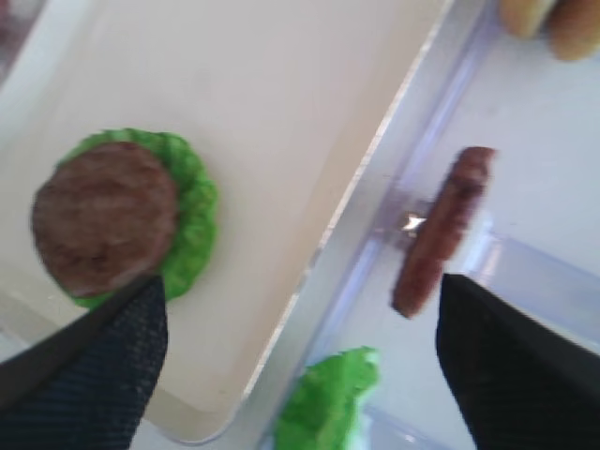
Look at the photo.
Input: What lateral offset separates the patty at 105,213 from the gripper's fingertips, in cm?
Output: left 11.5
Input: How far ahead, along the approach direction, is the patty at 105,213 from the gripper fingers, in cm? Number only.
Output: 14.8
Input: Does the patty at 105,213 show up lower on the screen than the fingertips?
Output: no
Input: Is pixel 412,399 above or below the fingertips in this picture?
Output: below
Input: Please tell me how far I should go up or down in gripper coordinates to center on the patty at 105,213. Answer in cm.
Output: down 3.4
